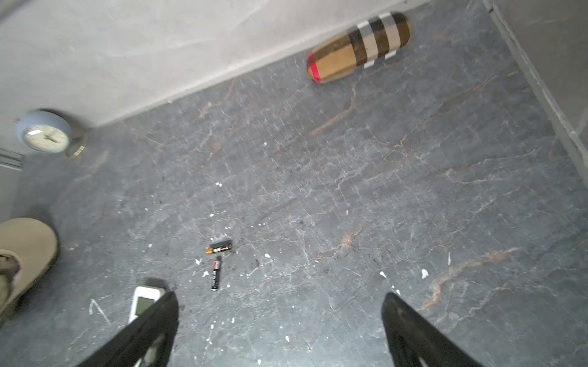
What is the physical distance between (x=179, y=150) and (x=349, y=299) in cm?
39.7

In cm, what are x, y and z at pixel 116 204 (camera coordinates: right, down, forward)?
(-35.2, 4.1, 43.8)

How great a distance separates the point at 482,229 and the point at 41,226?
2.699ft

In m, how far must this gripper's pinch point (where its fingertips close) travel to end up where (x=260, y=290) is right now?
0.238

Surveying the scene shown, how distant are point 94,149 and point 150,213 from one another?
26.2cm

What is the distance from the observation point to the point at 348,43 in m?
0.324

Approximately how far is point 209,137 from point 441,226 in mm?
403

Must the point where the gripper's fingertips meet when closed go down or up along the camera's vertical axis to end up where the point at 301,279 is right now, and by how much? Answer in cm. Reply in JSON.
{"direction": "down", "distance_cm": 7.8}

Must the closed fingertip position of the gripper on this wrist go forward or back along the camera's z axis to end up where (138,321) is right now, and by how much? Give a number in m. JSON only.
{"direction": "back", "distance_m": 0.022}

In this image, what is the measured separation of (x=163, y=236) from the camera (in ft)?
1.258

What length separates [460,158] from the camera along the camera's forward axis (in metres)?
0.274

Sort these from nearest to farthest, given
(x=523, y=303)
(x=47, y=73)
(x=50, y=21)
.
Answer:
(x=523, y=303) < (x=50, y=21) < (x=47, y=73)

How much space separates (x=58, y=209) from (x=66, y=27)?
0.381 metres

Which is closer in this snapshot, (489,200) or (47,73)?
(489,200)

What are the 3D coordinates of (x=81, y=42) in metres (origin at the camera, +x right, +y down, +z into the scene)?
(-0.352, -0.234, 0.361)

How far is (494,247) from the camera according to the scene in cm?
24.2

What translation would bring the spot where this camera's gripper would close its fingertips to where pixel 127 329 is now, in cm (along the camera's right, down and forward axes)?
(-5.1, -0.5, -2.6)

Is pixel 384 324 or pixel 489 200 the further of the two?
pixel 489 200

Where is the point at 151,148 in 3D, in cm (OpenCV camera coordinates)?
(-28.3, -7.3, 44.8)

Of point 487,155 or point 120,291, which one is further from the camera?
point 120,291

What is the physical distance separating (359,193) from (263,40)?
1.094 feet

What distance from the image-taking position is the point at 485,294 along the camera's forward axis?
23.4cm

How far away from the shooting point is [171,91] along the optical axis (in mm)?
474

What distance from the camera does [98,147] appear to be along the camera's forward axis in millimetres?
503

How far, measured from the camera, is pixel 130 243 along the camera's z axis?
0.402 m

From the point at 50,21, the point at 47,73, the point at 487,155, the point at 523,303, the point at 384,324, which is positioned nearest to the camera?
the point at 384,324

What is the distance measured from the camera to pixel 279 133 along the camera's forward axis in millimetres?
364
